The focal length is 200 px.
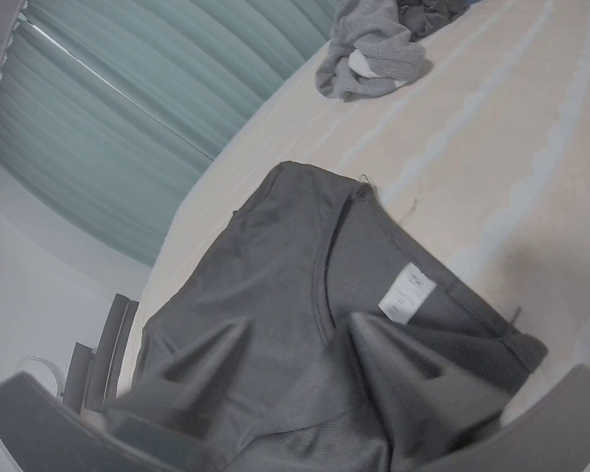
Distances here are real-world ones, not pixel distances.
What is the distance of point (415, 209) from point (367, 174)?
61 millimetres

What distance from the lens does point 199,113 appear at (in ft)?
3.80

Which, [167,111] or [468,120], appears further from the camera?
[167,111]

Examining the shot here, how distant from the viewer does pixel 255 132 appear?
24.42 inches

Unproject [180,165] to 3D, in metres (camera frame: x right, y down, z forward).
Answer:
(-0.907, -0.538, 1.392)

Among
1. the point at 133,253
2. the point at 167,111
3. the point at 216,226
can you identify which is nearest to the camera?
the point at 216,226

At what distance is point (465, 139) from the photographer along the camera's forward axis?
0.351 ft

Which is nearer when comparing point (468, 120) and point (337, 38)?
point (468, 120)

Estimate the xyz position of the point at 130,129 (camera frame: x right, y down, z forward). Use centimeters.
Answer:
(-123.3, -75.7, 110.0)

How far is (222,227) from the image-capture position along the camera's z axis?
363mm

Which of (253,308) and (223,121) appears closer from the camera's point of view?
(253,308)

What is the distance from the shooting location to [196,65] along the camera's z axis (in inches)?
36.53

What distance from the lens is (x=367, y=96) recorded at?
22.3cm

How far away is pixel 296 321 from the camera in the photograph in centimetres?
14.5

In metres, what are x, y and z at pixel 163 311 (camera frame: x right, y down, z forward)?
(-0.282, 0.169, 0.378)

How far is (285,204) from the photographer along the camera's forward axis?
0.22 metres

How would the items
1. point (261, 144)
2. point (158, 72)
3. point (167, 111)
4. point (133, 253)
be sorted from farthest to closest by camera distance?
1. point (133, 253)
2. point (167, 111)
3. point (158, 72)
4. point (261, 144)

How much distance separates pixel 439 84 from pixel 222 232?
33.7 centimetres

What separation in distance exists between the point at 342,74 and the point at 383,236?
0.829 ft

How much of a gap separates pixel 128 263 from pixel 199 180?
1.74 meters

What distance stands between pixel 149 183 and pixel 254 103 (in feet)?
3.60

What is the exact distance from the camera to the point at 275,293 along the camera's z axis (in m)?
0.18

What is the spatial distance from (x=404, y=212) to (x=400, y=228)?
0.046 feet
